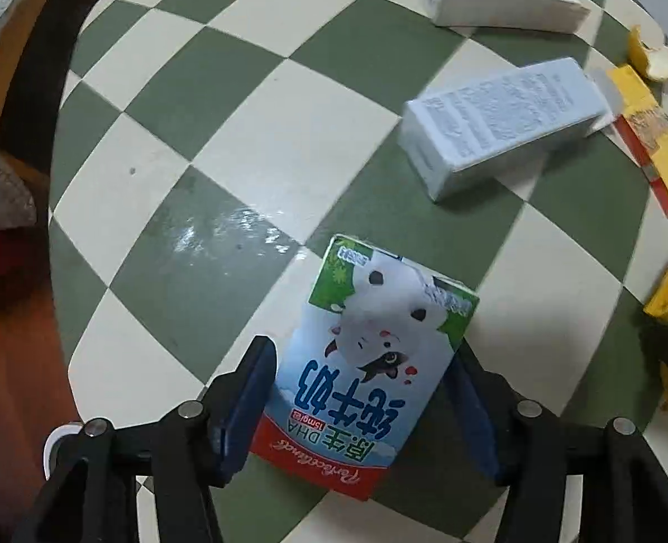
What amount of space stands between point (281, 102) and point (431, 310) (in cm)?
13.3

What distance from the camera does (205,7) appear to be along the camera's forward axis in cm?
18.2

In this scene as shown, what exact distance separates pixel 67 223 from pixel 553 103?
277mm

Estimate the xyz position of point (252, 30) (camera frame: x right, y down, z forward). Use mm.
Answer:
(-55, -151, 174)

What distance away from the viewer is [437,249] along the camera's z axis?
0.492 ft

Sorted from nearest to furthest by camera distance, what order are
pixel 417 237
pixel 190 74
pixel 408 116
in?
pixel 408 116
pixel 417 237
pixel 190 74

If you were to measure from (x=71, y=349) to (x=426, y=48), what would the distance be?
0.903 feet

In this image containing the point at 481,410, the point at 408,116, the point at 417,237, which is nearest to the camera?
the point at 481,410

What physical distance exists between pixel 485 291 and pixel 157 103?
0.212m

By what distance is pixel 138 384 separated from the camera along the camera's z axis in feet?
0.494

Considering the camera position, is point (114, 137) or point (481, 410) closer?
point (481, 410)

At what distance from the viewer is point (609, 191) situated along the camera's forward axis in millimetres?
147

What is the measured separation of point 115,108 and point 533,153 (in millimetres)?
252

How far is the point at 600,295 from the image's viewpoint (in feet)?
0.462

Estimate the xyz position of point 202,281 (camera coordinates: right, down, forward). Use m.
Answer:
(-0.063, 0.005, 0.155)

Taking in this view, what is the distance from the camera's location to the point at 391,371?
0.098 m

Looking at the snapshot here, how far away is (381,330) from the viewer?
10.1 centimetres

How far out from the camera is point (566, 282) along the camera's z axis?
5.65 inches

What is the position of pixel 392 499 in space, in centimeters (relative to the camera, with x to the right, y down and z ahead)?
(2.6, 11.0, 13.7)

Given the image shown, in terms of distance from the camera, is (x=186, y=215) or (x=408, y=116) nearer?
(x=408, y=116)

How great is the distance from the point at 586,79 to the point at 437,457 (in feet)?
0.675

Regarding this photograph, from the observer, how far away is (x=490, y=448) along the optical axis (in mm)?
65

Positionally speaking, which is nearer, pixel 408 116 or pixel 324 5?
pixel 408 116
